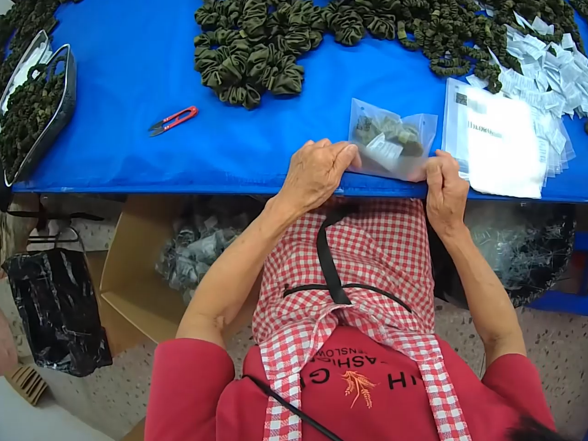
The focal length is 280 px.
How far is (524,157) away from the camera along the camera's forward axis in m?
0.37

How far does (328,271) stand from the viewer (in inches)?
19.26

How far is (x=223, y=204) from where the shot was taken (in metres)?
0.99

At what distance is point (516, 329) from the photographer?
12.02 inches

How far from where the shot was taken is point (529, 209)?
0.76 m

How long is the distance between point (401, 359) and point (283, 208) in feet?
0.76

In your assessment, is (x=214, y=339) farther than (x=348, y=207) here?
No

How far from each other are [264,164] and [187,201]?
722 mm

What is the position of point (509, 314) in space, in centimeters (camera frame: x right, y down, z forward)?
(31.8, 15.0, 31.6)

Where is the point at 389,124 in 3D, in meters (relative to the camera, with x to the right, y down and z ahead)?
(0.129, -0.131, 0.353)

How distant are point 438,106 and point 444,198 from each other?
0.567ft

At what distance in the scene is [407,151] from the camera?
1.192 feet

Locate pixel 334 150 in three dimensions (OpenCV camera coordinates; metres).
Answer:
(0.051, -0.089, 0.350)

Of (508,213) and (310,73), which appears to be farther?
(508,213)

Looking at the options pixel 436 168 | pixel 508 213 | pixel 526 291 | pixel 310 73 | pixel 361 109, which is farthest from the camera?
pixel 508 213

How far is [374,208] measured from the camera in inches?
23.51

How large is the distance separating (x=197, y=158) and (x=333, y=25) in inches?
12.63

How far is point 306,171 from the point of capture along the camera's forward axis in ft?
1.16

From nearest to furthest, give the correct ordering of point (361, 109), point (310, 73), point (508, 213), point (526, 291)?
point (361, 109)
point (310, 73)
point (526, 291)
point (508, 213)

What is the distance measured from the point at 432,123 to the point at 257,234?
0.29 meters

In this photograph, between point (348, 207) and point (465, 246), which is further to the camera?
point (348, 207)

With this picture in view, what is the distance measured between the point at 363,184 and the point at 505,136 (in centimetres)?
27.4

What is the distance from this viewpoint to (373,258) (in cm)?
55.6
